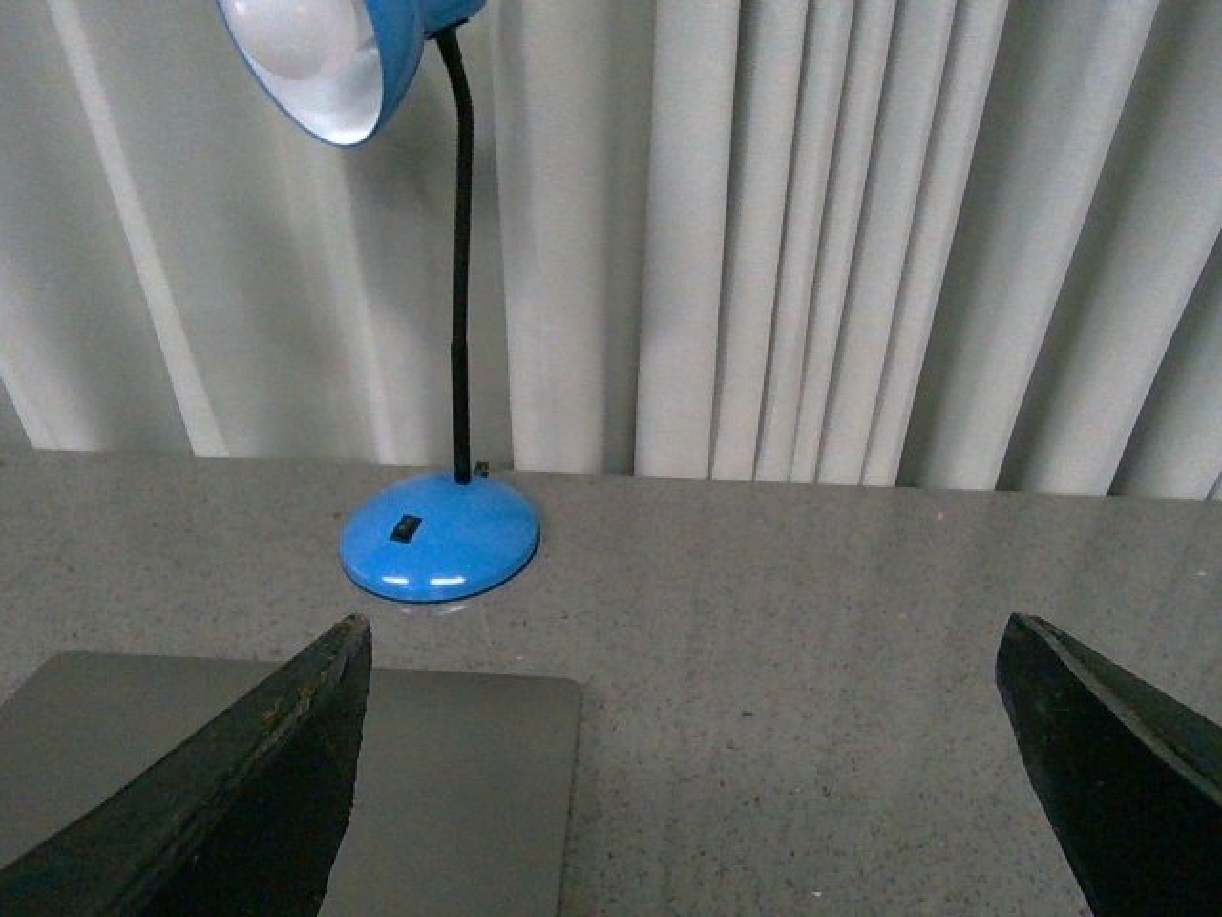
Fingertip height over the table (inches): 10.2
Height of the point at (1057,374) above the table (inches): 3.7
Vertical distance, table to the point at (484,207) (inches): 8.3
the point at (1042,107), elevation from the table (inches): 11.2
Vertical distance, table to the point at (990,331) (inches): 5.2
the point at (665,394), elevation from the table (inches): 3.0
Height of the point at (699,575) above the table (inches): 0.0
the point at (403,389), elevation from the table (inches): 2.8
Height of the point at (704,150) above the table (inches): 10.1
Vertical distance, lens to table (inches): 12.9
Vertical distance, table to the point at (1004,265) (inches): 7.2
